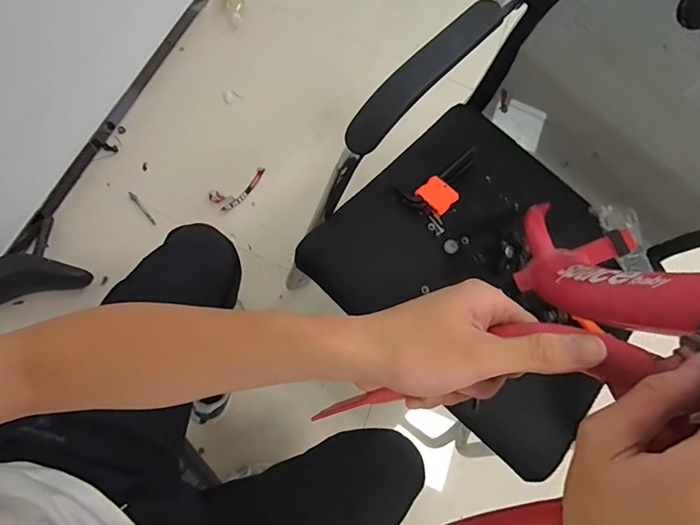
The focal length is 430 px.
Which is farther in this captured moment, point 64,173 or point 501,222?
point 64,173

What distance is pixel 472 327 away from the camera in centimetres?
24.1

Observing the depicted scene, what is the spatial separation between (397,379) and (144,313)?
0.175m

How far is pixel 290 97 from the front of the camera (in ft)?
3.945

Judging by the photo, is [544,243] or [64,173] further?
[64,173]

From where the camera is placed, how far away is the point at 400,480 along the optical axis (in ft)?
1.867

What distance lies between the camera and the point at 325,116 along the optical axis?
1.167 m

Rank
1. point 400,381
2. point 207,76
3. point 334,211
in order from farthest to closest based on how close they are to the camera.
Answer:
point 207,76 > point 334,211 > point 400,381

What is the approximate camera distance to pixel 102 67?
1021 mm

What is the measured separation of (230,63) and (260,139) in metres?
0.296

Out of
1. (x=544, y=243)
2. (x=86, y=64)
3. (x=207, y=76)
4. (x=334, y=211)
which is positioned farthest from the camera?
(x=207, y=76)

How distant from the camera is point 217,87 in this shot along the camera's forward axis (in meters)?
1.241

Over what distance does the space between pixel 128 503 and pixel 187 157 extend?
925 millimetres

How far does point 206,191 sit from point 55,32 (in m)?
0.471

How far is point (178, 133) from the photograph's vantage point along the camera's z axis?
118.1 centimetres

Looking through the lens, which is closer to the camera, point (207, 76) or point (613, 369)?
point (613, 369)

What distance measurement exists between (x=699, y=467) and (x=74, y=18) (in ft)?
3.590

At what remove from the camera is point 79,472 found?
0.440 m

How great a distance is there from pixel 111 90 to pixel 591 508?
1.253m

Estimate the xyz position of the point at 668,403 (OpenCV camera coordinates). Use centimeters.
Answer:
(14.4, 6.4, 20.5)

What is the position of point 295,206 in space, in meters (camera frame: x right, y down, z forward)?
(-0.148, -0.150, 1.137)

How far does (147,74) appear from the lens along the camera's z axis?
117.2cm

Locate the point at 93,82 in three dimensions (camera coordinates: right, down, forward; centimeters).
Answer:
(-60.8, -42.7, 98.0)
